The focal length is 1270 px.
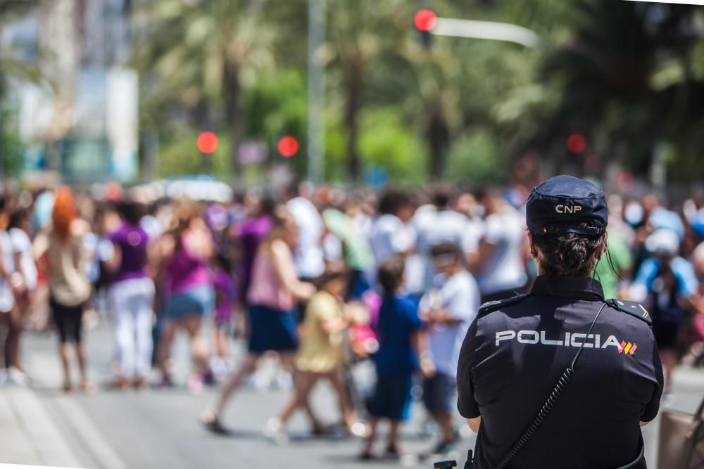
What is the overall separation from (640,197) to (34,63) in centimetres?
1810

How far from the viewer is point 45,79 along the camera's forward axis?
32.6 m

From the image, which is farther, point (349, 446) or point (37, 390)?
point (37, 390)

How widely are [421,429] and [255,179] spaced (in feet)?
186

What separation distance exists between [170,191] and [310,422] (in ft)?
88.7

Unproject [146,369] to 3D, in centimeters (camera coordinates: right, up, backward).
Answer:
(-198, -130, -1217)

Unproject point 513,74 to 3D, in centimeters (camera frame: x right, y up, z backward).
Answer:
(603, 599, -4728)

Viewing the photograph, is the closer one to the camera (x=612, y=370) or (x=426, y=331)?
(x=612, y=370)

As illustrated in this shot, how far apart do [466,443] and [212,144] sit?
38.6 m

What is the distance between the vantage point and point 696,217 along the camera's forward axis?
47.1ft

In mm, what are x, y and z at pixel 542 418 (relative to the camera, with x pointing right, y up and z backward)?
(451, -435, -2998)

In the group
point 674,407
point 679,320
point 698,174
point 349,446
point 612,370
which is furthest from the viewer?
point 698,174

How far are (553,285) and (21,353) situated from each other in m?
12.8

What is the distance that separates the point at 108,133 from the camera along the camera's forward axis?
6119 cm

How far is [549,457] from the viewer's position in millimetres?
3006

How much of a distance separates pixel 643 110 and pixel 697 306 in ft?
69.0

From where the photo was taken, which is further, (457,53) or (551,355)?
(457,53)

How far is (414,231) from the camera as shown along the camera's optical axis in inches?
512

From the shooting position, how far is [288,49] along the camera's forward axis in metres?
40.2

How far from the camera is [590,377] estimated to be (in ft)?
9.80

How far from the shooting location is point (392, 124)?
66188mm

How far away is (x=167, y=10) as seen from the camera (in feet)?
122

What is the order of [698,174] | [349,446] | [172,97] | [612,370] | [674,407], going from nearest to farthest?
[612,370], [674,407], [349,446], [698,174], [172,97]
